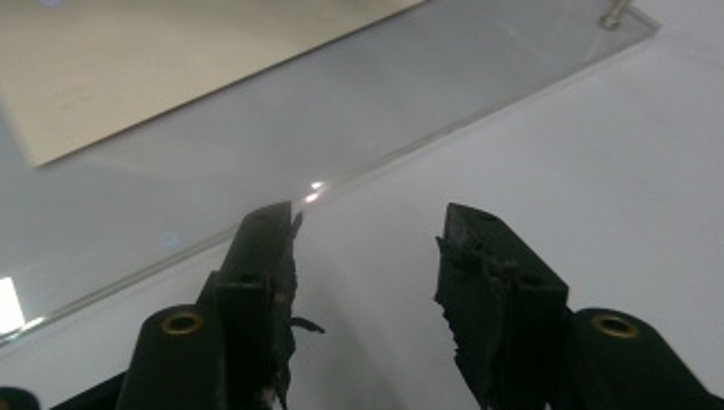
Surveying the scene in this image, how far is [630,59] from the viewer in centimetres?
22.1

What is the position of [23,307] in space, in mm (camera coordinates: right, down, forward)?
(-96, 29, 129)

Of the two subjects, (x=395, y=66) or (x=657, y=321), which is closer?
(x=657, y=321)

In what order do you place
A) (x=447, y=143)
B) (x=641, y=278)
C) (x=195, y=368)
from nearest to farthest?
(x=195, y=368) < (x=641, y=278) < (x=447, y=143)

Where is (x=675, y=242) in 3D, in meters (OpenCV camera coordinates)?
(0.103, 0.012, 0.170)

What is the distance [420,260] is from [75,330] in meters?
0.102

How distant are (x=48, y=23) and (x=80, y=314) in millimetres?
134

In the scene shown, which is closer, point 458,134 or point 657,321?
point 657,321

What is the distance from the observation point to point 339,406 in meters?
0.127

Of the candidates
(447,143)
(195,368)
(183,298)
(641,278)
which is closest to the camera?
(195,368)

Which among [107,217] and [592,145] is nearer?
[107,217]

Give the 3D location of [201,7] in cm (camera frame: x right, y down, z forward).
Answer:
(-7.0, -8.6, 21.1)

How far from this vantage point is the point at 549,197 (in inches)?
6.85

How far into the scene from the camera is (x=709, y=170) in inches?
7.47

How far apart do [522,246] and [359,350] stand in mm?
68

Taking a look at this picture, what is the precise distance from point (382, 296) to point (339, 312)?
1.4 cm

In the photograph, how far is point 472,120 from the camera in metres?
0.191

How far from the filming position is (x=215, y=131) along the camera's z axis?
0.567 ft

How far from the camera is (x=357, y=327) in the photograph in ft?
0.457

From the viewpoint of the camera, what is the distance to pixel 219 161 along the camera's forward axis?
16.6cm

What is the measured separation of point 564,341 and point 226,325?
4.9cm

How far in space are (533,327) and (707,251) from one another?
13.0cm

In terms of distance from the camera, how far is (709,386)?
143 mm
